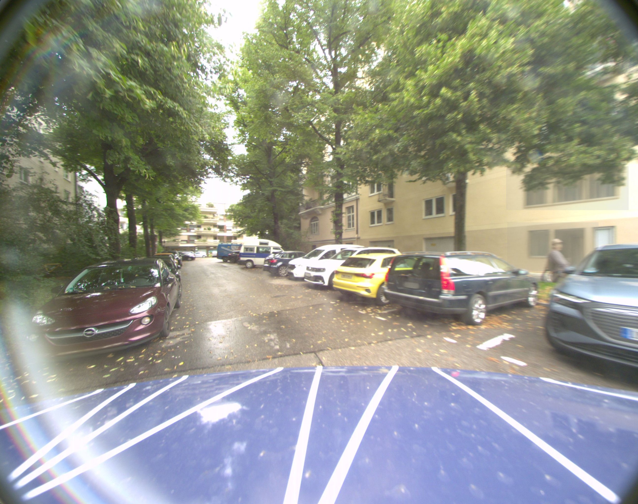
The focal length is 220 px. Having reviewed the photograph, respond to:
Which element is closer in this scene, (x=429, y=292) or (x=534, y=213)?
(x=429, y=292)

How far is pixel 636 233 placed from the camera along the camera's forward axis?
28.0 ft

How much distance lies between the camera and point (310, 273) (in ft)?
28.3

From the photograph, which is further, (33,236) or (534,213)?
(534,213)

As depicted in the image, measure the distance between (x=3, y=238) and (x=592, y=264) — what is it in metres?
13.7

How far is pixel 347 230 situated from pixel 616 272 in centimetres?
2030

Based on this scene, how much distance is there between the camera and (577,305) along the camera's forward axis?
2.69 meters

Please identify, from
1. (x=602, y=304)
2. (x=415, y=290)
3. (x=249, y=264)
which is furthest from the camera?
(x=249, y=264)

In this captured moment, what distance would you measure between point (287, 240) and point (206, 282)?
926 centimetres

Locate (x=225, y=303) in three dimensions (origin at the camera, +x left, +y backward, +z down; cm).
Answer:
(316, -743, 161)

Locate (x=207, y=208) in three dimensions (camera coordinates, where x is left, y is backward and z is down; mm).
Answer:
(27548, -54640, -11180)

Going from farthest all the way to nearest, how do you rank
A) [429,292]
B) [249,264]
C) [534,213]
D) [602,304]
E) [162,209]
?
[162,209] → [249,264] → [534,213] → [429,292] → [602,304]

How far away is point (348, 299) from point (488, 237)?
34.1 feet

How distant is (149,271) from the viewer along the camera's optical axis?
482cm

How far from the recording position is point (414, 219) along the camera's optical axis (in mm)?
16693

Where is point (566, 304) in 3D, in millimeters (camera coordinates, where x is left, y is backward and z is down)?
(-3086, -2813, 627)

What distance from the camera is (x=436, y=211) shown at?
1889 cm

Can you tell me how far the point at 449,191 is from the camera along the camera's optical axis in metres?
14.5

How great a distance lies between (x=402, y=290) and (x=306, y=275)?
4.64m

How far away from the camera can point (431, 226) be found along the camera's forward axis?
51.2ft

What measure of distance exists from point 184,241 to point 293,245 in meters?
46.3

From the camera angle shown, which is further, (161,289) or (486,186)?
(486,186)

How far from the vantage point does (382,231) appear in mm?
19449
